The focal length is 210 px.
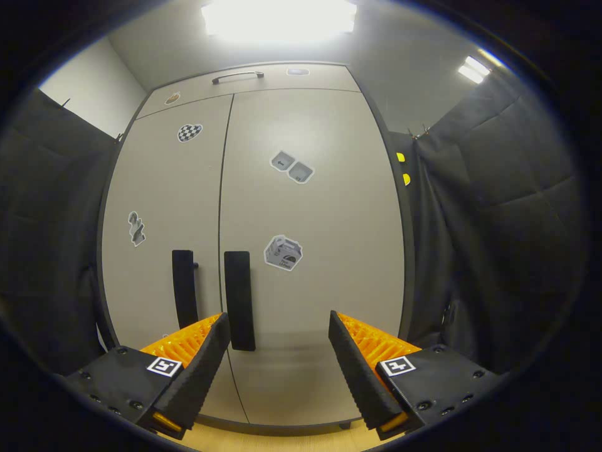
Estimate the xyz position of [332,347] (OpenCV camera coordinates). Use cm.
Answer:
(4.7, 18.4, 22.2)

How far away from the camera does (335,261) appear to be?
0.248 meters

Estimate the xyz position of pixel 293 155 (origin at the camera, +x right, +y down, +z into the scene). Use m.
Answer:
(-0.009, -0.117, 0.276)

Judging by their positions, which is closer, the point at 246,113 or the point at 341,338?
the point at 341,338

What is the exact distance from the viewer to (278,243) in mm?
250

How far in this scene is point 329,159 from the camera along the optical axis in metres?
0.277

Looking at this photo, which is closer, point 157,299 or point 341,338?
point 341,338

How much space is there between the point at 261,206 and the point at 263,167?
6.6 centimetres

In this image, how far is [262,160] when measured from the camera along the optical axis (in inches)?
10.73

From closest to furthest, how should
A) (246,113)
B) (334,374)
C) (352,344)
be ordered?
(352,344) < (334,374) < (246,113)

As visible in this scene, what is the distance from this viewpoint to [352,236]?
25.5cm

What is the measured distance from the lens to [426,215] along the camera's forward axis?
0.368 m

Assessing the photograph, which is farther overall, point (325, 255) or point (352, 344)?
point (325, 255)

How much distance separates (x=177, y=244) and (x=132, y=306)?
160 mm

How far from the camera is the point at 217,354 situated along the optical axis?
99 mm

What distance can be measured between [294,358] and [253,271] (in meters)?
0.150

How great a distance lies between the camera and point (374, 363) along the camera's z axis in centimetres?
7.4

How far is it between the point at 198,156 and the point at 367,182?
0.264 m

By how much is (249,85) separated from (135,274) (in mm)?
464

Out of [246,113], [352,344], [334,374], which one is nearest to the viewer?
[352,344]

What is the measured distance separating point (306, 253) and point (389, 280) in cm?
12.2

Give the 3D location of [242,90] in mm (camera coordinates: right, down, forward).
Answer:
(-109, -317, 307)

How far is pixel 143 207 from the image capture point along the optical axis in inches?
9.90
